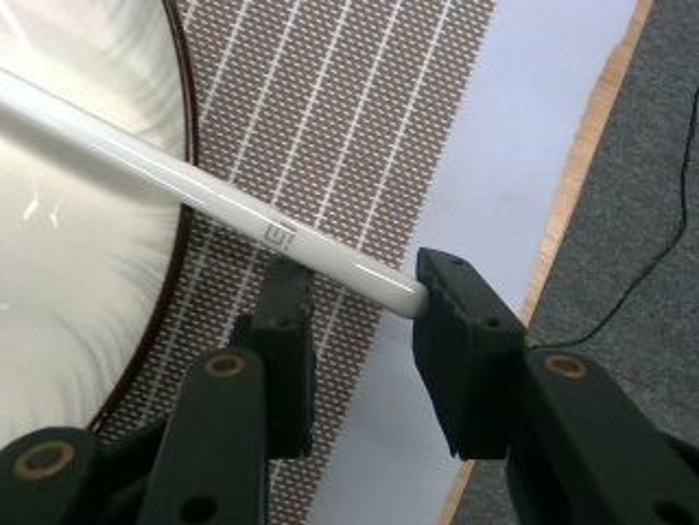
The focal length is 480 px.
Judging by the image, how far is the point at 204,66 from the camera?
123mm

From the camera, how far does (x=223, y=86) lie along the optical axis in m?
0.124

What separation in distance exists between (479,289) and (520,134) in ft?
0.226

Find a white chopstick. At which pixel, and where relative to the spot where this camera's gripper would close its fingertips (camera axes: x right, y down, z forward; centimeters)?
[132,158], offset (-4.0, -2.4, -3.2)

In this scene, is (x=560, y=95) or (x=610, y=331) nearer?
(x=560, y=95)

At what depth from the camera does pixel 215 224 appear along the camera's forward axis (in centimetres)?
12.5

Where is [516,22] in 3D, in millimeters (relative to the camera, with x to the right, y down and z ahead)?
(46, -66, 133)

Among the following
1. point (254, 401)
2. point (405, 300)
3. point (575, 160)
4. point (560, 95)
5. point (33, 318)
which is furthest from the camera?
point (575, 160)

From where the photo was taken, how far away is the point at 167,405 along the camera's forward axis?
0.124 metres

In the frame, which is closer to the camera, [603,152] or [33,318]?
[33,318]

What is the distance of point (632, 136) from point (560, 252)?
0.762ft

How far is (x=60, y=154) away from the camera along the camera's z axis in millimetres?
112

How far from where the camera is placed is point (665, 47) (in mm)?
828

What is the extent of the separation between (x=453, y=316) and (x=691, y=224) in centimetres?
95.4

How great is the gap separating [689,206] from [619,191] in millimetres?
129

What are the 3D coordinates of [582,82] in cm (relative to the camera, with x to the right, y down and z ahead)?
(6.5, -5.1, 13.6)

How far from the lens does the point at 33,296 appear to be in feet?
0.367

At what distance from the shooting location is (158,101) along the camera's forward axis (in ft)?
0.338
